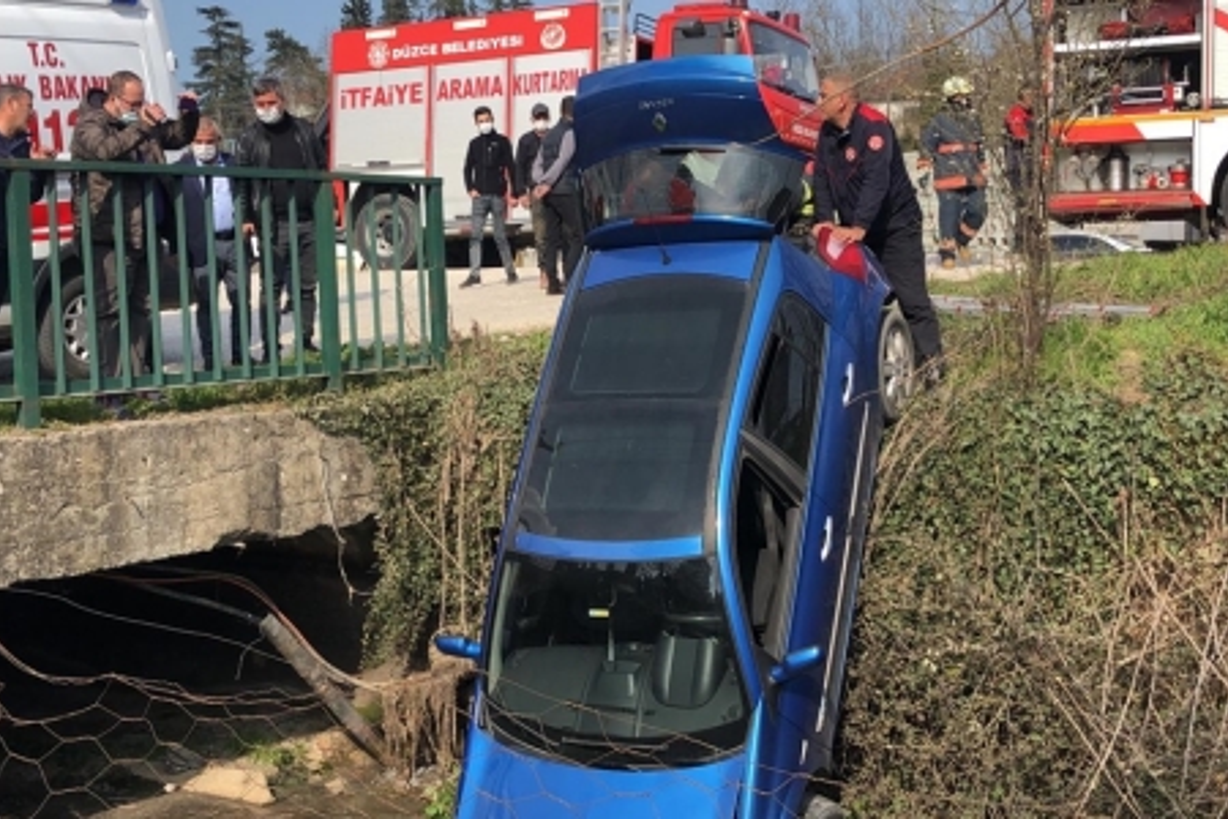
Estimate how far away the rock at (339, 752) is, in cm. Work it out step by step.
Edges: (306, 764), (374, 760)
Physical size ≈ 36.0 cm
Apparent size = sqrt((374 - 306)^2 + (764 - 760)^2) = 68 px
Focal length ≈ 1680 px
Depth = focal length * physical size / apparent size = 1680 * 36.0 / 68 = 889.4 cm
